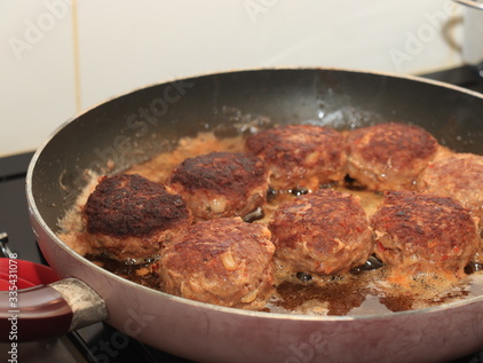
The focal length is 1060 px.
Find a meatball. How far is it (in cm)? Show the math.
Location: (220, 263)
Opposite edges: (157, 265), (271, 263)
Size in the image = √((271 - 157)² + (265 - 263)²) = 114 px
Actual size ≈ 6.2 cm
Depth = focal length × actual size / size in the image = 1060 × 6.2 / 114 = 57.6 cm
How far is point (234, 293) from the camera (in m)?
0.564
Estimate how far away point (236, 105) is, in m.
0.765
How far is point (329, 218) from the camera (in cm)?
61.4
